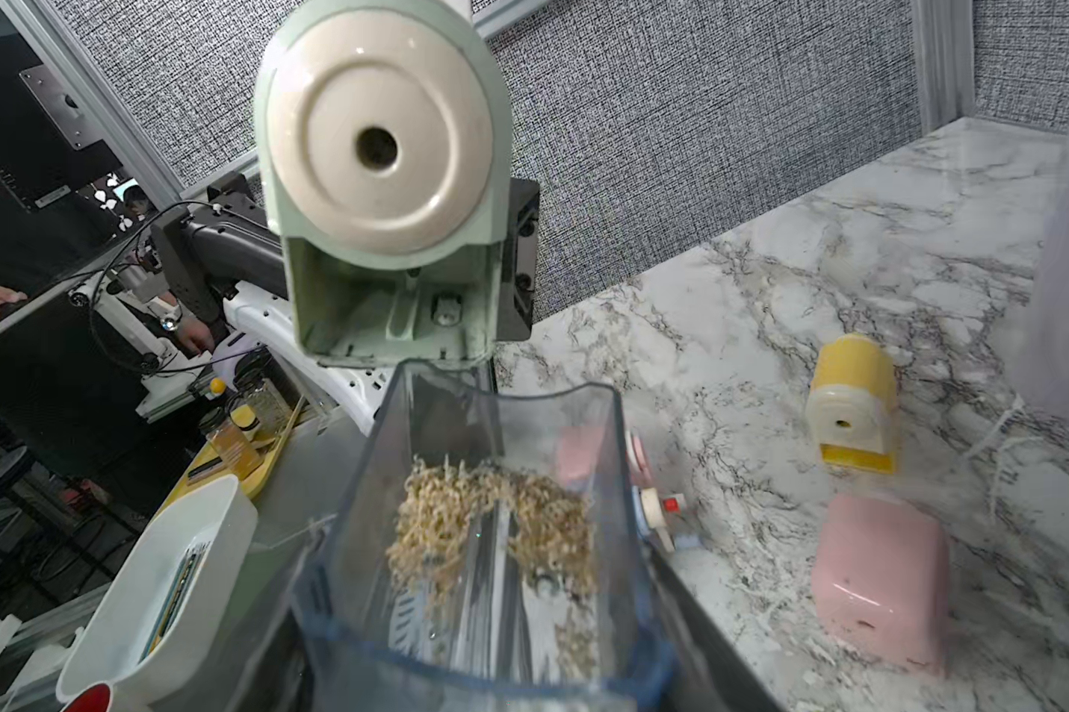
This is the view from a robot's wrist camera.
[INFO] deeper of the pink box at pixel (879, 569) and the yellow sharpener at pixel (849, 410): The yellow sharpener
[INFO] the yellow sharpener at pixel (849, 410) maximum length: 9.8 cm
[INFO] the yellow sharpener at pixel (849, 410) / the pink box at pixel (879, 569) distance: 11.1 cm
